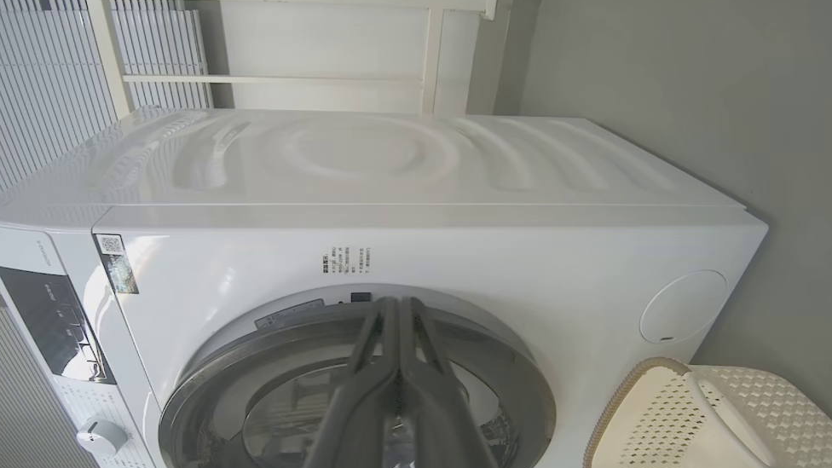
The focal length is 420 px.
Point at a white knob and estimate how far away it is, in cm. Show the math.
Pixel: (101, 438)
Edges: (81, 427), (120, 447)
Size in pixels = sqrt((120 - 81)**2 + (447 - 427)**2) = 44 px
Physical size ~ 5.3 cm
Distance = focal length * physical size / size in pixels = 420 * 5.3 / 44 = 50.6 cm
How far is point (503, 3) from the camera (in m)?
1.049
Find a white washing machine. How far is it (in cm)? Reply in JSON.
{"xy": [193, 252], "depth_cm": 39.8}
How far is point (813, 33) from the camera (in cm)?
40.5
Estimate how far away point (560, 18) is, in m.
0.918
